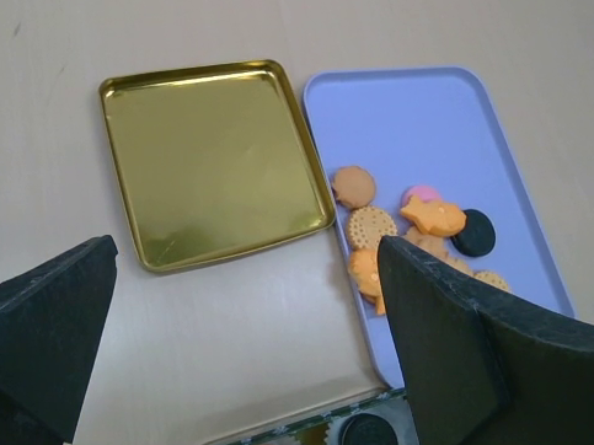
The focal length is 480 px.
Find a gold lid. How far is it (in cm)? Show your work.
Location: (207, 154)
Edge pixels: (119, 181), (309, 135)
Apparent size = √((309 − 119)² + (181 − 135)²) = 195 px
Real size ≈ 17.6 cm
Distance from the camera = focal length × real size ÷ apparent size = 480 × 17.6 ÷ 195 = 43.3 cm
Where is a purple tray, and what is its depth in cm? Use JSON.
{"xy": [410, 117], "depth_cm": 49.7}
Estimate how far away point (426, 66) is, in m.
0.516
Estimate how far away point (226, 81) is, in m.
0.453
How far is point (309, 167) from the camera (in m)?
0.444
